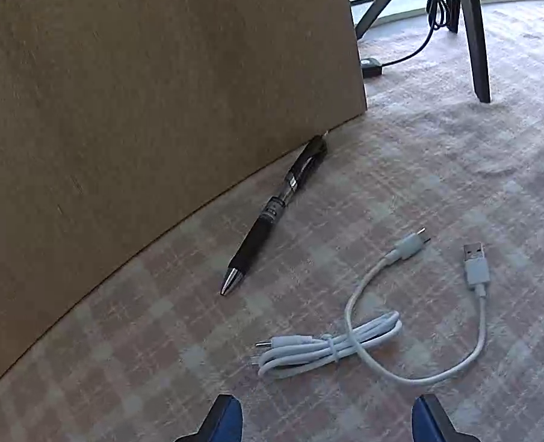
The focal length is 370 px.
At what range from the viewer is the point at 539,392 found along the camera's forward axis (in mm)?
140

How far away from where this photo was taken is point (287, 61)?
0.762ft

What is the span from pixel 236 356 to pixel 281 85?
174 mm

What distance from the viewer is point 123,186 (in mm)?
213

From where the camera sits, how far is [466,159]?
0.808ft

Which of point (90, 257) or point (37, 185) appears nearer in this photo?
point (37, 185)

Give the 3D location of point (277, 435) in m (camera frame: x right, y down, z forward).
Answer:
(0.000, 0.102, 0.157)

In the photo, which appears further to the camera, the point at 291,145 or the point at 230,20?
the point at 291,145

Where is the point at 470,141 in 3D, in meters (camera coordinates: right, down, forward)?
(0.151, -0.070, 0.258)

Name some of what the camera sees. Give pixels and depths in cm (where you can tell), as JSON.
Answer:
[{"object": "wooden board", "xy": [92, 95], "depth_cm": 17.7}, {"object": "black pen", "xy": [272, 216], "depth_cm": 22.7}, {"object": "white USB cable", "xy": [366, 331]}]

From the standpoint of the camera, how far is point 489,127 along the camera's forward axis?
267mm

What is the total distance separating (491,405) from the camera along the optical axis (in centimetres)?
14.4

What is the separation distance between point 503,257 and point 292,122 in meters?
0.168

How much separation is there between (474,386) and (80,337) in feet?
0.782

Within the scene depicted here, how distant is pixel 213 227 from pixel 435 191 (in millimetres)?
149

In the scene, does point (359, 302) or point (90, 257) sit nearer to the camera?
point (359, 302)

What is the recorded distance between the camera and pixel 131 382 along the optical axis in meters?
0.187

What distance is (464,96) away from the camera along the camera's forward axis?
0.974ft
